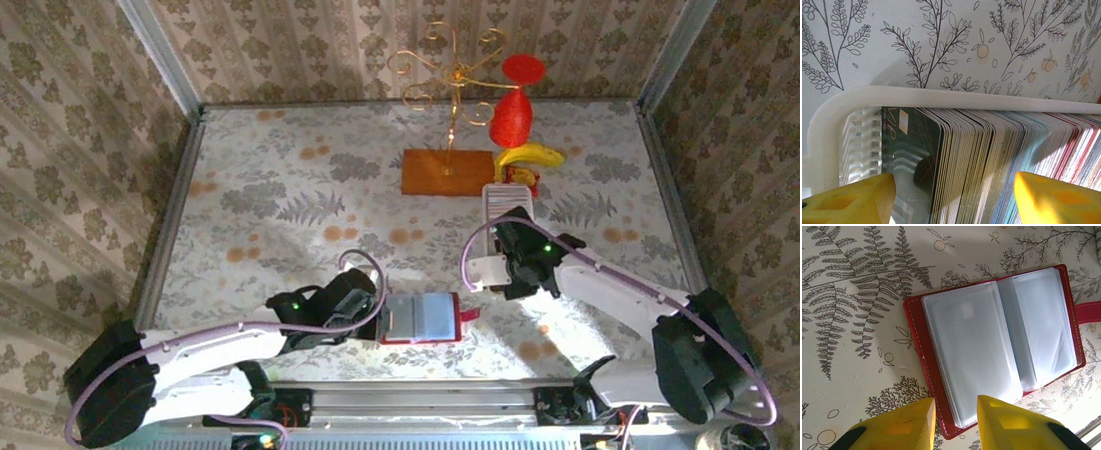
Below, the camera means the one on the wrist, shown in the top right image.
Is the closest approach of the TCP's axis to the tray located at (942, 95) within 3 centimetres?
no

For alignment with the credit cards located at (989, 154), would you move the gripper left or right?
right

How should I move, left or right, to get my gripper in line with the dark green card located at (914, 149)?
The answer is left.

